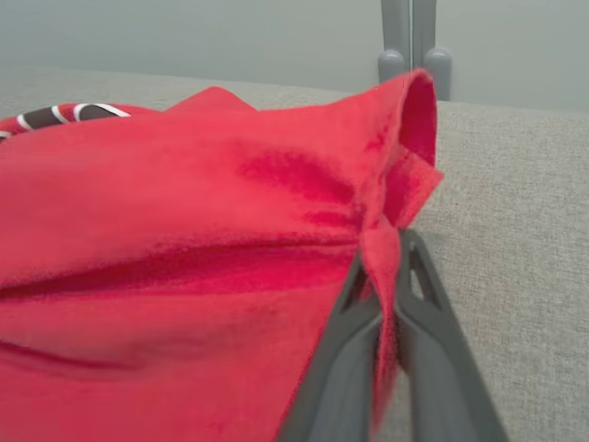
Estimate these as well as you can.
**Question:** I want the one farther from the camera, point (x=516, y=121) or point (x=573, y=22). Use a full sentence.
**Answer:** Between point (x=516, y=121) and point (x=573, y=22), the one lying at greater depth is point (x=573, y=22).

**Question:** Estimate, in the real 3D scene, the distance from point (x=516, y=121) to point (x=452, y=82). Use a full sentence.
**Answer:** Taking depth into account, point (x=516, y=121) and point (x=452, y=82) are 37.5 cm apart.

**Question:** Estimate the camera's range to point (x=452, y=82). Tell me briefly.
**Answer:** The depth of point (x=452, y=82) is 62.0 cm.

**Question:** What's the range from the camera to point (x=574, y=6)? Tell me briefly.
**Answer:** The camera is separated from point (x=574, y=6) by 48.3 cm.

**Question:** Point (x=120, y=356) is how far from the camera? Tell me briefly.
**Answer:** The picture puts point (x=120, y=356) at a depth of 15.3 cm.

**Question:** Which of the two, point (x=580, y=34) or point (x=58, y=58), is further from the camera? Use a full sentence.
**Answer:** Between point (x=580, y=34) and point (x=58, y=58), the one lying at greater depth is point (x=58, y=58).

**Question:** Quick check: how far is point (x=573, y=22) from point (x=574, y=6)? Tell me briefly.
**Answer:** Point (x=573, y=22) and point (x=574, y=6) sit about 2.1 cm from each other.

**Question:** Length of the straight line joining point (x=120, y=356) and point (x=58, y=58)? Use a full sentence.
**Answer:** Measured point to point, point (x=120, y=356) and point (x=58, y=58) are 85.5 cm apart.

